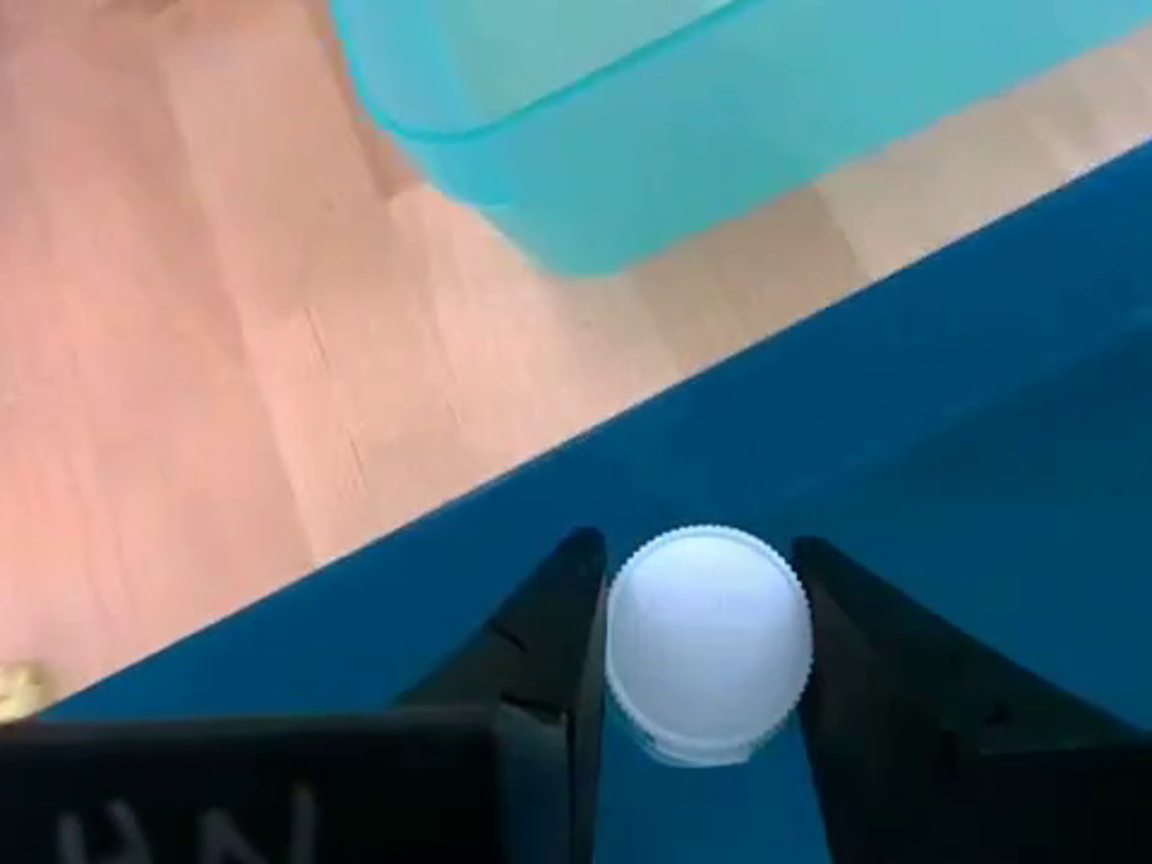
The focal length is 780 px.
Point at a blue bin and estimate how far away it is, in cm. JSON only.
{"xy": [615, 118], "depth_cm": 12.9}
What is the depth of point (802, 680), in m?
0.082
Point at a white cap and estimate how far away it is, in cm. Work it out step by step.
Pixel: (711, 649)
Opposite edges: (708, 526), (708, 764)
Apparent span = 764 − 526 = 238 px
Actual span ≈ 2.4 cm
Depth = focal length × actual span ÷ apparent span = 780 × 2.4 ÷ 238 = 7.9 cm
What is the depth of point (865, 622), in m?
0.077
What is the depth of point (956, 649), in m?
0.071
